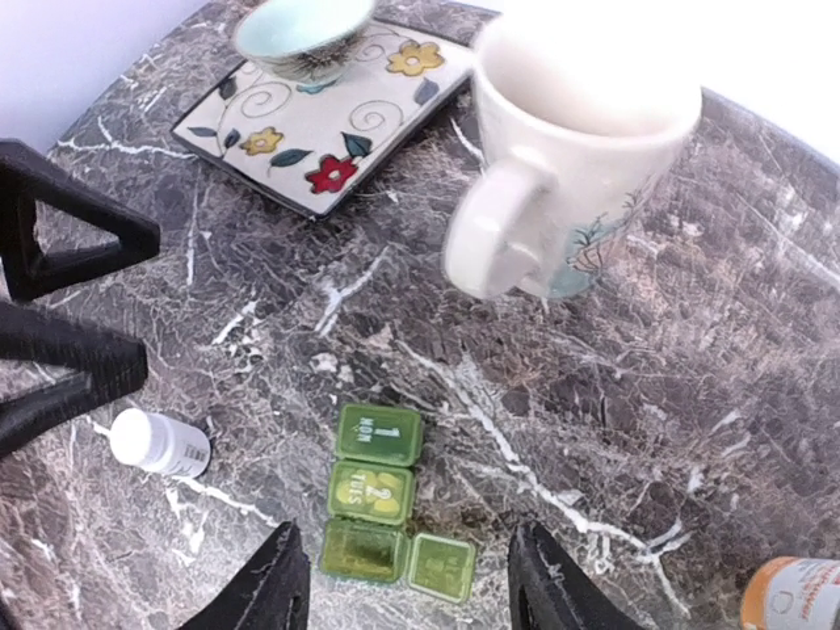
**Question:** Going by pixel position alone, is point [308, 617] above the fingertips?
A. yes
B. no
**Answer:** B

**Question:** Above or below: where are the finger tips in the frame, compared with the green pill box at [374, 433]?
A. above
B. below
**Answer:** B

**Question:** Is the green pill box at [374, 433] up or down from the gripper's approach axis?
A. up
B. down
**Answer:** B

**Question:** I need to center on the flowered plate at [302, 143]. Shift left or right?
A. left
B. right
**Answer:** A

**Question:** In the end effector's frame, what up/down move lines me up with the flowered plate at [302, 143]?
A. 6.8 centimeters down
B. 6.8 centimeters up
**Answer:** B

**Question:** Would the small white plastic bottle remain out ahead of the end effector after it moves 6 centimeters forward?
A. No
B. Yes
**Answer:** B

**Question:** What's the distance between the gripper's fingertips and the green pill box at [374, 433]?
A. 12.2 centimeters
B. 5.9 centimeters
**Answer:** A

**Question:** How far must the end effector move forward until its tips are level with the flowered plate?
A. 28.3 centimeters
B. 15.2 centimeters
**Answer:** A

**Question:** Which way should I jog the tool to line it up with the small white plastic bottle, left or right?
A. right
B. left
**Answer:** B

